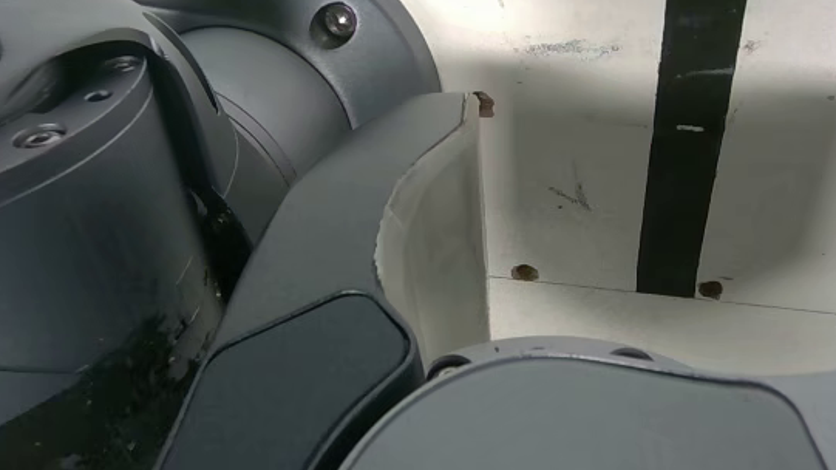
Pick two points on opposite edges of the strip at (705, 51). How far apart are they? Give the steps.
Actual span: about 2.0 cm
Edge pixels: (661, 44), (736, 57)
Span in pixels = sqrt((736 - 661)^2 + (57 - 44)^2) = 76 px
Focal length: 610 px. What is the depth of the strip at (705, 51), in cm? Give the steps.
Distance from the camera = focal length * actual span / span in pixels = 610 * 2.0 / 76 = 16.1 cm
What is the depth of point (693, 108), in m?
0.173
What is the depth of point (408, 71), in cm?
17.2
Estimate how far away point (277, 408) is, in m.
0.063
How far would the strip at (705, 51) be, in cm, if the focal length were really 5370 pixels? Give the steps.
Distance from the camera = focal length * actual span / span in pixels = 5370 * 2.0 / 76 = 141.3 cm
